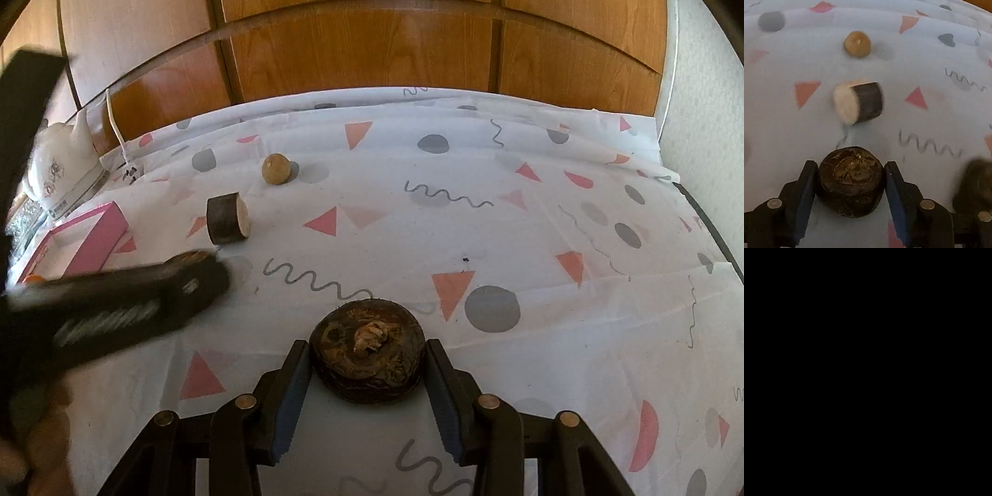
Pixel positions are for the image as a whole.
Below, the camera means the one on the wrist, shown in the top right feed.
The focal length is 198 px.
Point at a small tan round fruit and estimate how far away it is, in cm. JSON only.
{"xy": [857, 44], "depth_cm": 18.4}
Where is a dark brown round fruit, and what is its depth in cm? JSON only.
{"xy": [850, 180], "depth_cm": 10.2}
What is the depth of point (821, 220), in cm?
10.7
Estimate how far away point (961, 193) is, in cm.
12.8
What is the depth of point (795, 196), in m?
0.082
